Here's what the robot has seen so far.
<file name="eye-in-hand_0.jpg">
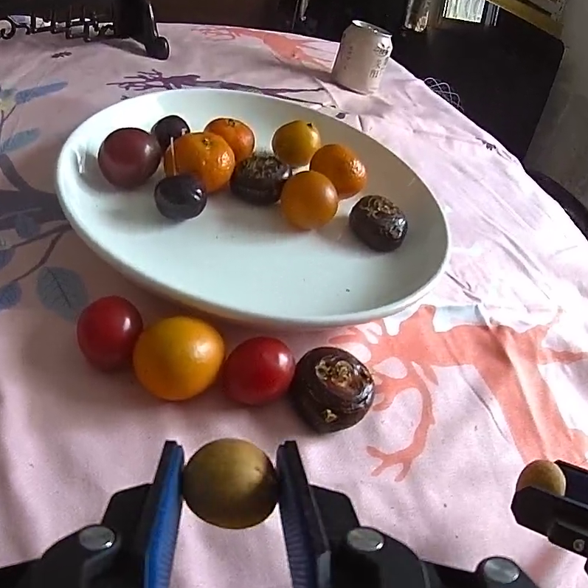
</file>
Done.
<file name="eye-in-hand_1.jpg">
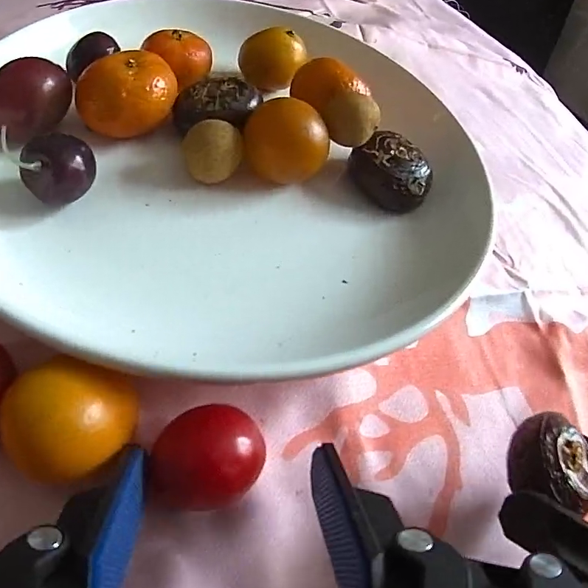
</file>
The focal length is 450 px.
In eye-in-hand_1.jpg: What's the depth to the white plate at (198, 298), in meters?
0.155 m
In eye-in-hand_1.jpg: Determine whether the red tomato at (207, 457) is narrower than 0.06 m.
yes
